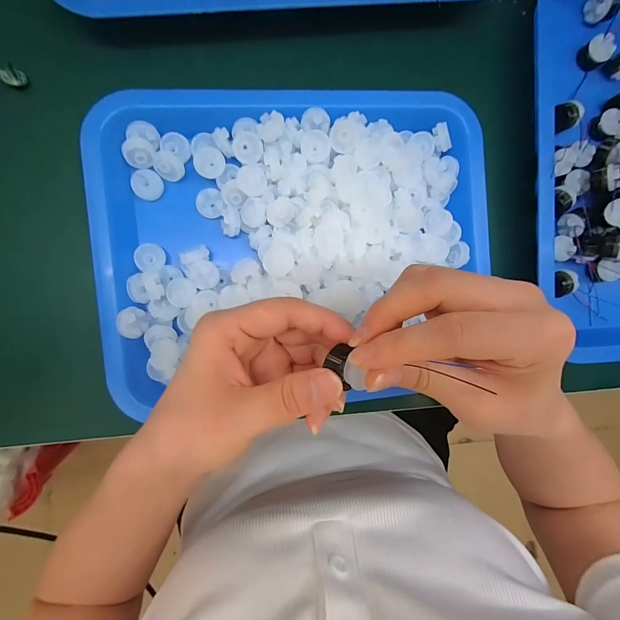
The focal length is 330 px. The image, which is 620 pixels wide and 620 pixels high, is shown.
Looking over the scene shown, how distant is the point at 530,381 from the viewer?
0.137m

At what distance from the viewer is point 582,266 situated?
278mm

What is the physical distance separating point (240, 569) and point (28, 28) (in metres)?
0.598

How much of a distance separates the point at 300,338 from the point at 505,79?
13.36 inches

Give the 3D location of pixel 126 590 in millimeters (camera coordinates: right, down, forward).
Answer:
(-125, 191, 224)

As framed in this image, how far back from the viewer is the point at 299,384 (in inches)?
5.97

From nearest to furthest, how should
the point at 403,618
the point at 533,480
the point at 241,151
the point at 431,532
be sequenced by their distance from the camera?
the point at 403,618 < the point at 431,532 < the point at 241,151 < the point at 533,480

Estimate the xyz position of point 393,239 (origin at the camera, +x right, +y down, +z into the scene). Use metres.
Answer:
(0.060, -0.051, 0.234)

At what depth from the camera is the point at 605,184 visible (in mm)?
265

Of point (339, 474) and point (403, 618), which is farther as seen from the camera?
point (339, 474)

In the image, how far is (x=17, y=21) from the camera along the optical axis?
14.70 inches

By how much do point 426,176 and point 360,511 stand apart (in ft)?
0.813

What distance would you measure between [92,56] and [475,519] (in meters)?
0.673

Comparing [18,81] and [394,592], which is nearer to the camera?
[394,592]

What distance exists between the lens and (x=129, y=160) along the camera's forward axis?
229 millimetres

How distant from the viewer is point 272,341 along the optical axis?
18.2cm

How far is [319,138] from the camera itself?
232 millimetres

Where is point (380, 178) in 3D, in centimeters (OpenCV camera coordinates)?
(5.1, -9.6, 23.8)

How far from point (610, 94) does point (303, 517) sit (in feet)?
1.418

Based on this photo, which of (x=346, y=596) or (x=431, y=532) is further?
(x=431, y=532)

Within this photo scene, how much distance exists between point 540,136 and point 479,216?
0.266ft

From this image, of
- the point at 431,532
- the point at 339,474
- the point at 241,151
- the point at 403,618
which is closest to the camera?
the point at 403,618

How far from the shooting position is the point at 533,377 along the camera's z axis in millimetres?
135
